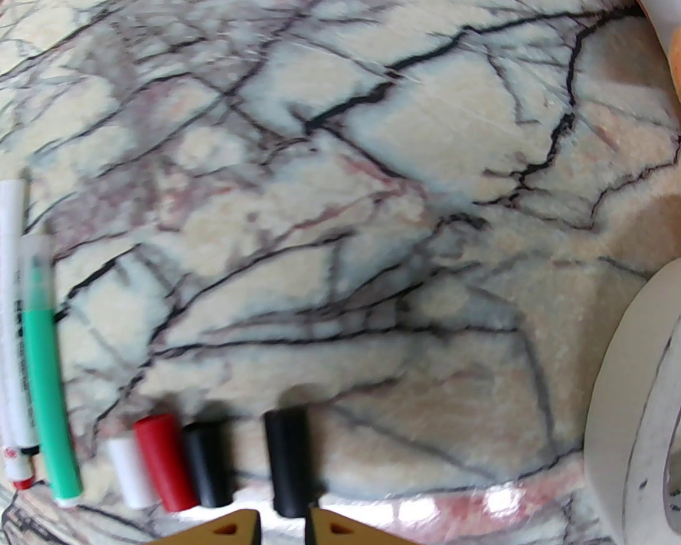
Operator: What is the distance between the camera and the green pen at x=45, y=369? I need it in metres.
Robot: The camera is 0.146 metres from the green pen at x=45, y=369.
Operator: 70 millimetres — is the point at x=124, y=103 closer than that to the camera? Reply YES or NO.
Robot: NO
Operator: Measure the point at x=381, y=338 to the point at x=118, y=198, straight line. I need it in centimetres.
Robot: ~12.0 centimetres
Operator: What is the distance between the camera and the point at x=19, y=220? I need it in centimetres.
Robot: The camera is 15.8 centimetres from the point at x=19, y=220.
